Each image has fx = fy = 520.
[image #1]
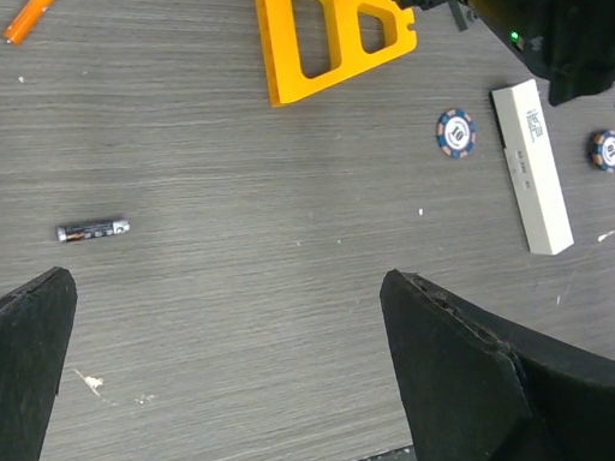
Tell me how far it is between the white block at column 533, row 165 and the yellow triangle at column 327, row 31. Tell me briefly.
Around 21.3 centimeters, point to point.
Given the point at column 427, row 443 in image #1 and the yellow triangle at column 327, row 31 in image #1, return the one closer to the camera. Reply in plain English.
The point at column 427, row 443 in image #1, by the look of it.
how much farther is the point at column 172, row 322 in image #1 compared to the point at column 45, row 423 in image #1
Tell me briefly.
Roughly 21.7 centimeters.
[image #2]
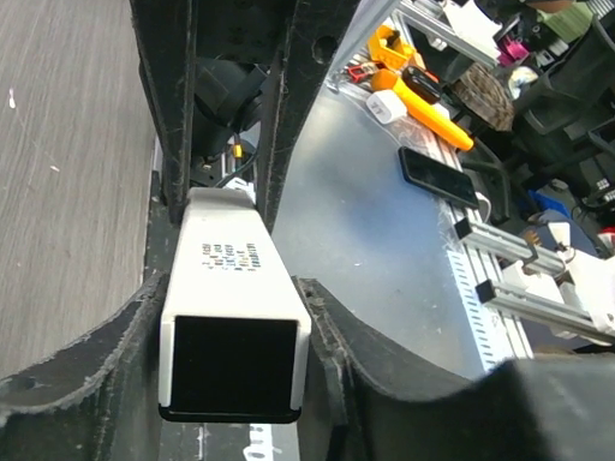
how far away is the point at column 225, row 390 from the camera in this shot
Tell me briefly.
9.8 centimeters, roughly.
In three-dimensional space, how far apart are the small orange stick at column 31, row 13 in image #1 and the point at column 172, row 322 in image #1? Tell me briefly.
~20.6 centimeters
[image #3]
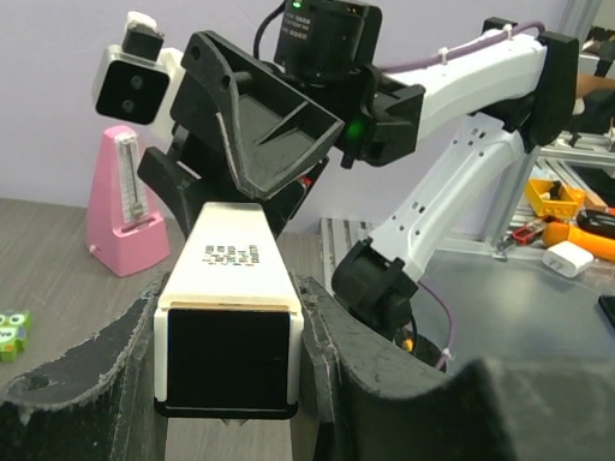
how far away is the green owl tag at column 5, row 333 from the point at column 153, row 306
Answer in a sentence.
They're about 58.3 centimeters apart.
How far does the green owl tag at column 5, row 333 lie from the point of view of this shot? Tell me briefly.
About 58.0 centimeters from the camera.
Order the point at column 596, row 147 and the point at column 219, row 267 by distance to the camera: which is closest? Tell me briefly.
Going with the point at column 219, row 267.
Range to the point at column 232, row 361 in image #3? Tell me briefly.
Somewhere near 9.8 centimeters.
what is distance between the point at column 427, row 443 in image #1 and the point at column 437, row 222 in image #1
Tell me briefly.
Around 33.3 centimeters, point to point.
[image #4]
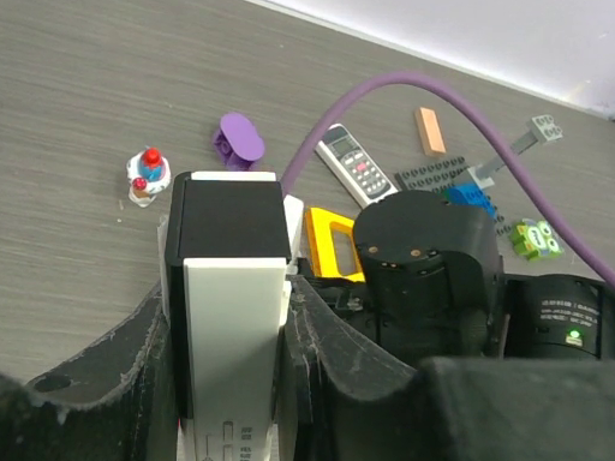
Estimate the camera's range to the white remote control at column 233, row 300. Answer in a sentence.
It's 9.6 centimeters away.
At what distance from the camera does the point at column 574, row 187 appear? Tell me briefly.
Around 85.2 centimeters.
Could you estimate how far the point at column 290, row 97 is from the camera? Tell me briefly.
Approximately 66.5 centimeters.
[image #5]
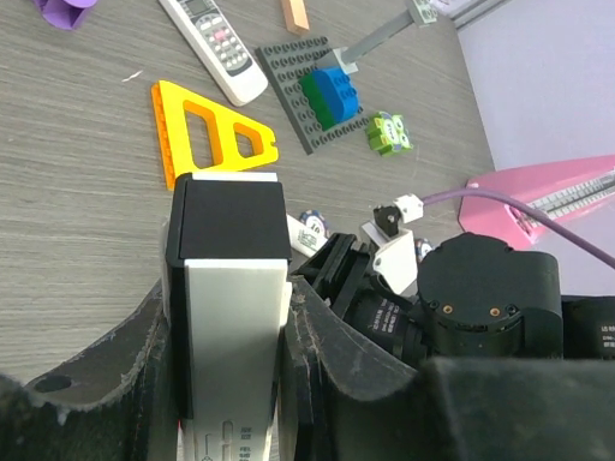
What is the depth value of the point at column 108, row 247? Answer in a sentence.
It's 36.9 centimeters away.
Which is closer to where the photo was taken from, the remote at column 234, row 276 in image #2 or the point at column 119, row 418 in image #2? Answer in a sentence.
The point at column 119, row 418 in image #2 is nearer the lens.
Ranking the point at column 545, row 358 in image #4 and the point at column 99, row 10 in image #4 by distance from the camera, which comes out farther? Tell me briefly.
Probably the point at column 99, row 10 in image #4.
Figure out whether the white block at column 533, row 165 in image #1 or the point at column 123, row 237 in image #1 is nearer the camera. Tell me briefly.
Going with the point at column 123, row 237 in image #1.
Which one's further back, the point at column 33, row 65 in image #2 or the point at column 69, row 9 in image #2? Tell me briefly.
Looks like the point at column 69, row 9 in image #2.
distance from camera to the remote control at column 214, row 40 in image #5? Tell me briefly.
Around 48.9 centimeters.
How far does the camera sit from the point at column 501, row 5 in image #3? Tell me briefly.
About 74.0 centimeters.
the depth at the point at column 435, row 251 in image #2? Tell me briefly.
About 78.9 centimeters.
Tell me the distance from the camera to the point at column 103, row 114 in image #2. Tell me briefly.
Estimated at 54.5 centimeters.
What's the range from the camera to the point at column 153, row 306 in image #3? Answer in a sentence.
Its depth is about 10.8 centimeters.
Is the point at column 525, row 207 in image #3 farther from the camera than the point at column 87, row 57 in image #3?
yes
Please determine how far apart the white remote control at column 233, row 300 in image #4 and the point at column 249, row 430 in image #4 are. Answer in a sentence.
I'd say 4.4 centimeters.
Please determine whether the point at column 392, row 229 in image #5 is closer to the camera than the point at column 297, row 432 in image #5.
no
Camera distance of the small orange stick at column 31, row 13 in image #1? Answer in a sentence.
The small orange stick at column 31, row 13 in image #1 sits about 27.7 centimeters away.
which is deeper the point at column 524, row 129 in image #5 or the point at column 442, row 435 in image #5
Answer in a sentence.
The more distant is the point at column 524, row 129 in image #5.
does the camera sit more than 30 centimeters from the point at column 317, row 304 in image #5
no
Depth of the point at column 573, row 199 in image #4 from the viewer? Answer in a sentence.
It's 83.8 centimeters away.
